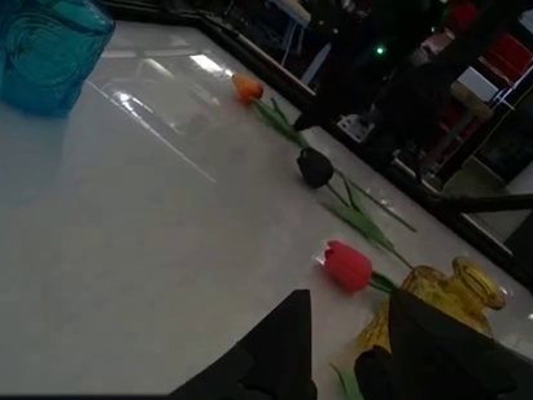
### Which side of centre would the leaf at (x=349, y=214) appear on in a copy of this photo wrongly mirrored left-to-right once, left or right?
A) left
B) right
A

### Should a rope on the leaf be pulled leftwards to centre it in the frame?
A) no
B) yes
B

